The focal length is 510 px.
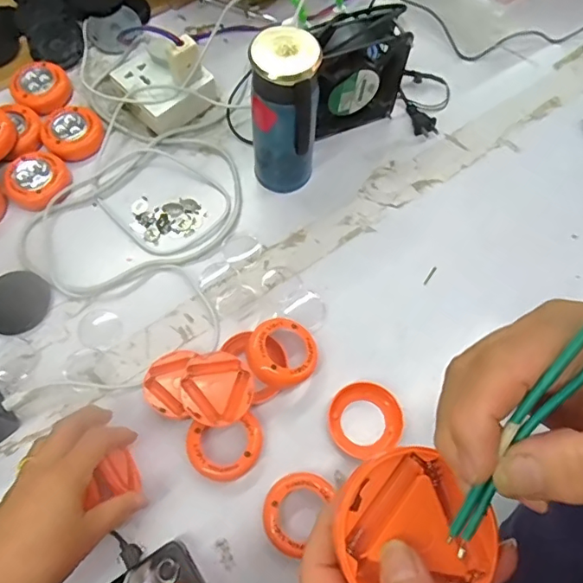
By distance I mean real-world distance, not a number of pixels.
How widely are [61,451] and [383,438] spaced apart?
0.268 m

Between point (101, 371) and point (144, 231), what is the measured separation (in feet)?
0.509

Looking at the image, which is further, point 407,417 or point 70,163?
point 70,163

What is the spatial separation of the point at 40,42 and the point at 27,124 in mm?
133

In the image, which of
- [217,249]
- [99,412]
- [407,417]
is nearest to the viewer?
[99,412]

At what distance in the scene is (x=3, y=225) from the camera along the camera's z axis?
0.538m

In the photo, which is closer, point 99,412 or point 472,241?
point 99,412

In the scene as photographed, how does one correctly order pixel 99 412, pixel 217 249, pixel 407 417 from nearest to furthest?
pixel 99 412 → pixel 407 417 → pixel 217 249

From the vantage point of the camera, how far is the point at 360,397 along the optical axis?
1.578ft

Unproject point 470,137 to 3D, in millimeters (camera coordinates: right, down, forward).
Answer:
(212, -183, 603)

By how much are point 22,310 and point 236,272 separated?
0.213 metres

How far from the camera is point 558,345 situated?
163 millimetres

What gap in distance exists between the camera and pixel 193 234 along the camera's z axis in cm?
54.7

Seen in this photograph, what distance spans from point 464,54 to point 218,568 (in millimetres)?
643

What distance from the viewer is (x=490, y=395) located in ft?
0.532

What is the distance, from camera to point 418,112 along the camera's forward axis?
1.994 feet

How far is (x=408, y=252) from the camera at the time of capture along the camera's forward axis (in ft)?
1.786

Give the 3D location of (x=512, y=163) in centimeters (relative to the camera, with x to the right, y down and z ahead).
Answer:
(25.8, -14.9, 59.3)

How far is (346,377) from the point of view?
492mm

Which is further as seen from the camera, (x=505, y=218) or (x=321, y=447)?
(x=505, y=218)

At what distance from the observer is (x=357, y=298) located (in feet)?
1.721

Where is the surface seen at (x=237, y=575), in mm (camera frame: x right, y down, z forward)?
(-45, 237, 423)

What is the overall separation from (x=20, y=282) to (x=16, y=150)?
0.164 metres
